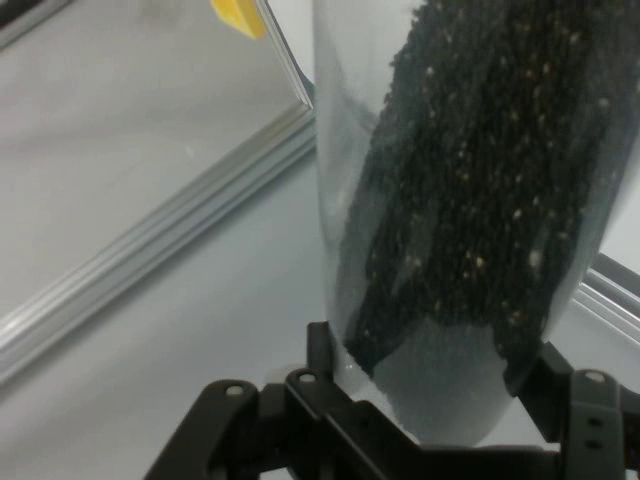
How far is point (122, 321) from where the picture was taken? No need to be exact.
91 cm.
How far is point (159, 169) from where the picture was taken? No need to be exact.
109 cm.
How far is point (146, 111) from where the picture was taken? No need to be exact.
120 cm.
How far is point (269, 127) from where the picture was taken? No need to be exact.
100 cm.
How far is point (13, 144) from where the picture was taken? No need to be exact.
125 cm.
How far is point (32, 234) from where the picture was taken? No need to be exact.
107 cm.
